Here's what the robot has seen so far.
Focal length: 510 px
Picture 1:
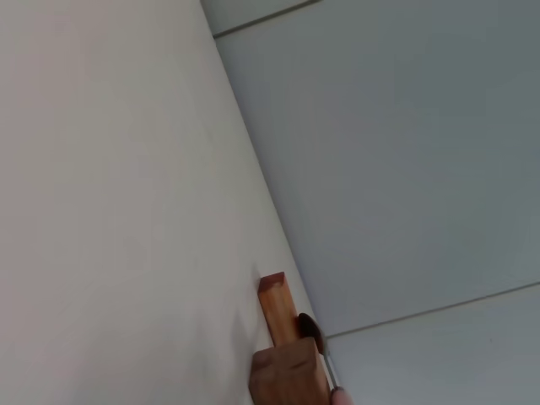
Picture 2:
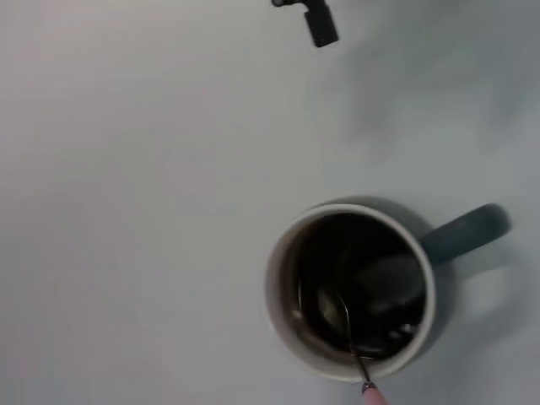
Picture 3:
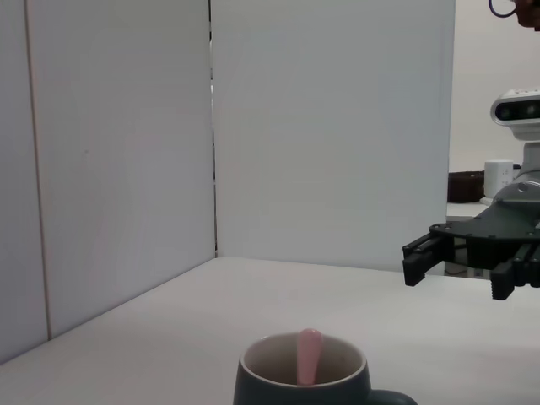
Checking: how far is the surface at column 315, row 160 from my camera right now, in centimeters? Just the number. 89.3
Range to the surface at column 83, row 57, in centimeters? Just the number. 62.3
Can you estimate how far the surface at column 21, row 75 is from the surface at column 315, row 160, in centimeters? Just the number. 49.3
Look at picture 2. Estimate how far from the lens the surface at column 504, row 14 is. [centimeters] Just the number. 29.1
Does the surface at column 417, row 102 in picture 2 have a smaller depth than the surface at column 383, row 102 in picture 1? yes
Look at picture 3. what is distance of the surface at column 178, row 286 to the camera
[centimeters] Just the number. 80.2
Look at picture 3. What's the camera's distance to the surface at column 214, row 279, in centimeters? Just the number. 83.6
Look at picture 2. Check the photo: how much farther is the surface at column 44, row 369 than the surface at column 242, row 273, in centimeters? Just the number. 5.2
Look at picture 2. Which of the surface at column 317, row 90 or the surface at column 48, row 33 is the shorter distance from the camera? surface at column 317, row 90
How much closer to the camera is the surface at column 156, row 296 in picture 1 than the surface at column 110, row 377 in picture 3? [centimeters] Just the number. 35.1
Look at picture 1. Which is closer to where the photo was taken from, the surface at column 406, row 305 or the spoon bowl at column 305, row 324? spoon bowl at column 305, row 324
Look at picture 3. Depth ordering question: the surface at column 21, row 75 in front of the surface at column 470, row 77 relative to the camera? yes
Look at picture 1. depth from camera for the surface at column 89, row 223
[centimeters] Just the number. 12.4
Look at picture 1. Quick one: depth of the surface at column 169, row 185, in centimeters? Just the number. 20.0
